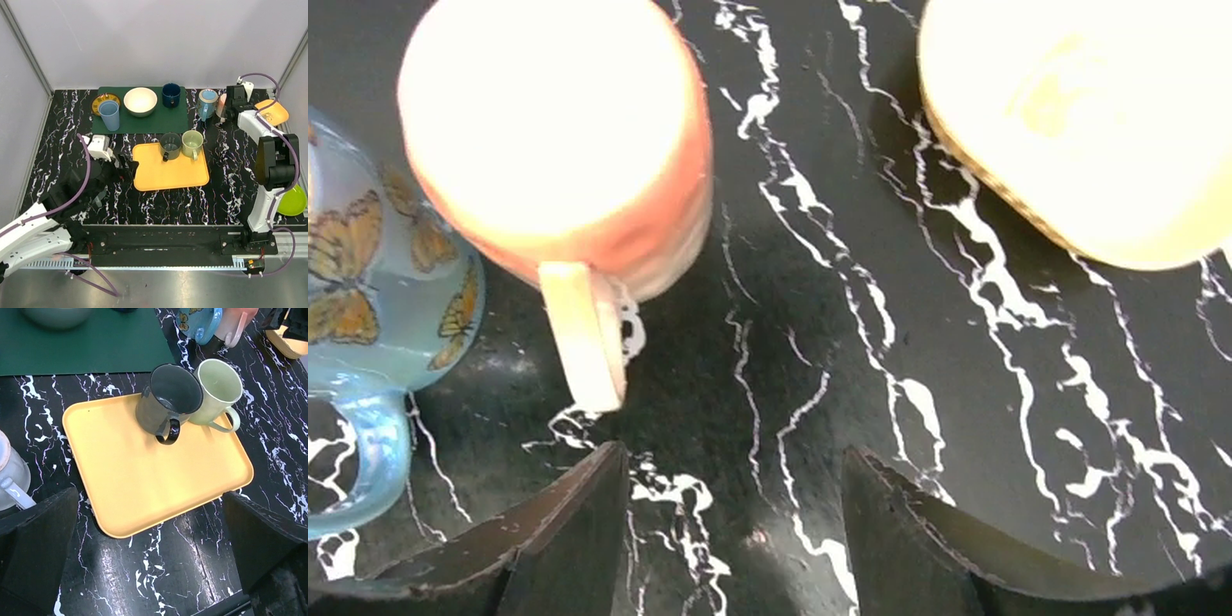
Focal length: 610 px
| the blue mug at pixel (315, 265) left or right of hand | left |
| axial distance tip to the blue mug at pixel (315, 265) | 2.9cm |
